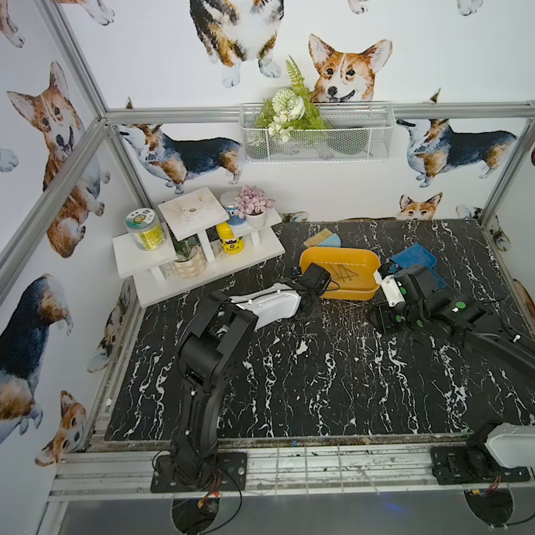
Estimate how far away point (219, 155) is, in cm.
106.3
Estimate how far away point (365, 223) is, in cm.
124.7
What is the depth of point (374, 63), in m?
0.876
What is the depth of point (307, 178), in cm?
113.7
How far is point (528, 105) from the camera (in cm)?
94.3
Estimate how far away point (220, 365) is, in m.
0.521
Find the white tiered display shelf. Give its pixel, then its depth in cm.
(208, 245), 105.8 cm
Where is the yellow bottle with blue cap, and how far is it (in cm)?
(232, 245), 109.6 cm
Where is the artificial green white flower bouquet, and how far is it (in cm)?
(290, 108), 79.2 cm
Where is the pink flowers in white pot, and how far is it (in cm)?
(251, 204), 93.1 cm
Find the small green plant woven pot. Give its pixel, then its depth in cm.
(189, 261), 102.8 cm
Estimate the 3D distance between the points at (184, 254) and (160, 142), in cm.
34.0
